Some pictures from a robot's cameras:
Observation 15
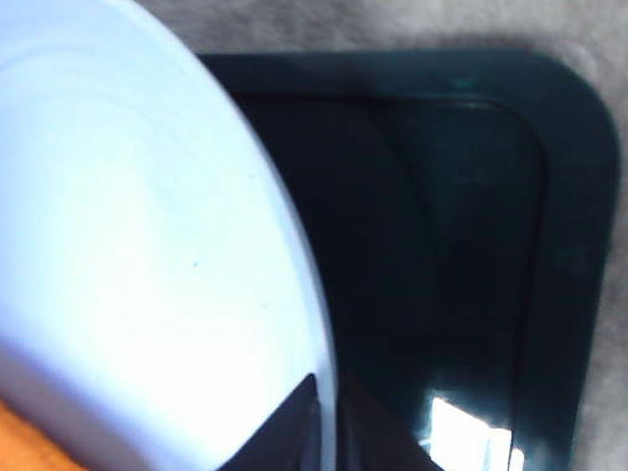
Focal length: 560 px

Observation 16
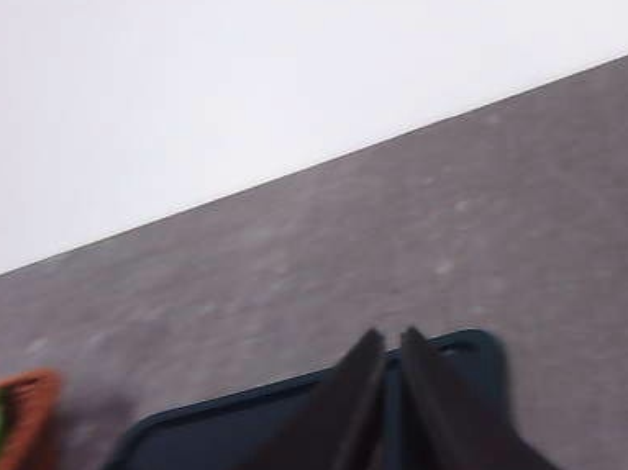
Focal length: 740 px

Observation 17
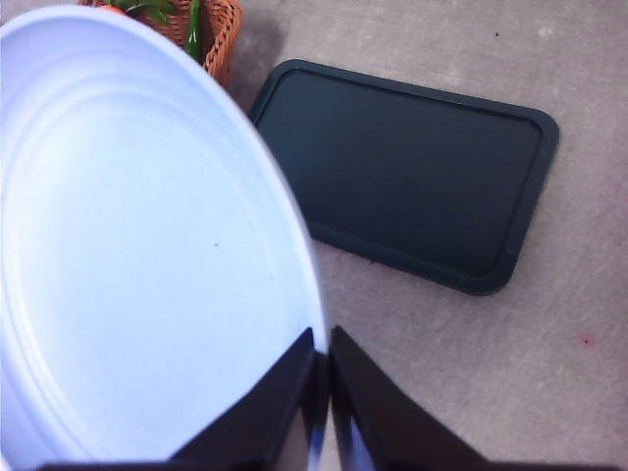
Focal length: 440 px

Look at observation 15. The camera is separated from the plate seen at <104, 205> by 0.159 metres.
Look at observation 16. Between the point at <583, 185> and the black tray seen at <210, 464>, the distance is 0.329 metres.
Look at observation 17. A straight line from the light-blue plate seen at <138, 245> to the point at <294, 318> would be 0.067 metres long.
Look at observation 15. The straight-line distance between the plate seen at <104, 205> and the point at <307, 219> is 0.058 metres.
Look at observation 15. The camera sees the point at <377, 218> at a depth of 0.135 metres.
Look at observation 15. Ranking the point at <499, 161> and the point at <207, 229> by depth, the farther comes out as the point at <207, 229>.
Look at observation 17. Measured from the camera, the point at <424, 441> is 0.069 metres away.
